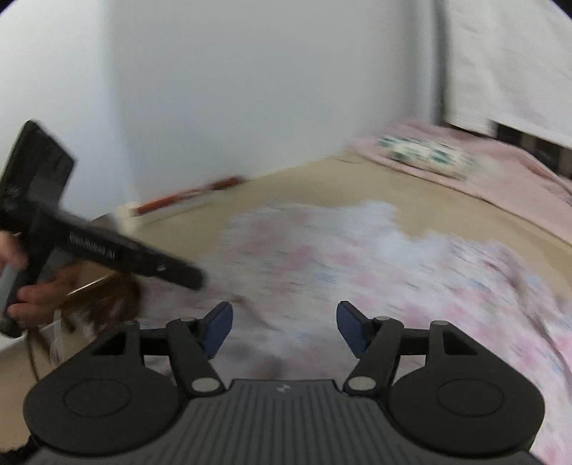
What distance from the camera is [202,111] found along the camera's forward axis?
35.3cm

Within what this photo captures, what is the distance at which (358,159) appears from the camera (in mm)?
526

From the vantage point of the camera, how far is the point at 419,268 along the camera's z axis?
23.8 centimetres

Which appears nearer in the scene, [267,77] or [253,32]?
[253,32]

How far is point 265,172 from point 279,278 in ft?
0.959

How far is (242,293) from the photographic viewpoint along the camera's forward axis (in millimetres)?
220

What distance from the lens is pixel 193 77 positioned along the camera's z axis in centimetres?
31.7

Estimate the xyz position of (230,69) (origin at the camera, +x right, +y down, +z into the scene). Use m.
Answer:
(-0.088, -0.268, 0.344)

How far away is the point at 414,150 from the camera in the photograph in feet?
1.423

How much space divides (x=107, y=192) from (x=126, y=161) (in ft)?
0.506

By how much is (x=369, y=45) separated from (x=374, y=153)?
284 mm

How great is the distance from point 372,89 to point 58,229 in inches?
26.63

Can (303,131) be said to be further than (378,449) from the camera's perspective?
Yes

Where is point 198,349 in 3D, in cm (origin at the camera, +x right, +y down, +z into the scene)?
(-2.6, 3.1, 7.1)

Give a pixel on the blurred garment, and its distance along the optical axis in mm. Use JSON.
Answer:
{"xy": [358, 258], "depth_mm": 256}

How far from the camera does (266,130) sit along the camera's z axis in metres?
0.439

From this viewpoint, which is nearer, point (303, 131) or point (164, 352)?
point (164, 352)

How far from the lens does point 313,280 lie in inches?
9.13
